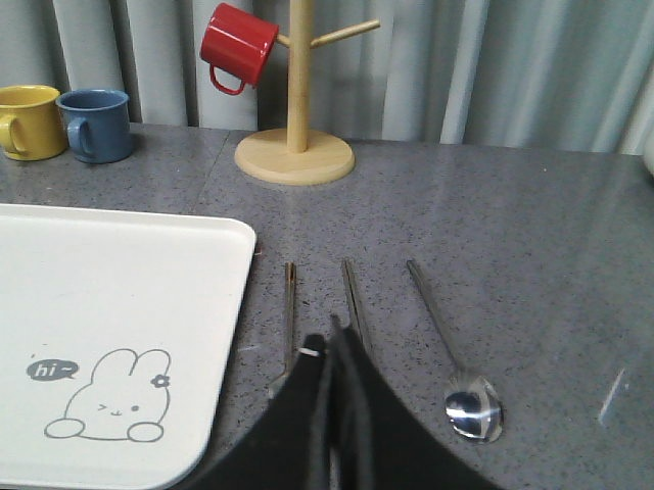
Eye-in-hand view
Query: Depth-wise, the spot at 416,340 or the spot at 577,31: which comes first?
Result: spot at 416,340
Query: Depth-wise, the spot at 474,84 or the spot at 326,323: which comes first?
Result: spot at 326,323
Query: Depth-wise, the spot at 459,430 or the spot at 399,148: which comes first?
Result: spot at 459,430
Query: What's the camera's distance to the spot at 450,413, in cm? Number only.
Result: 32
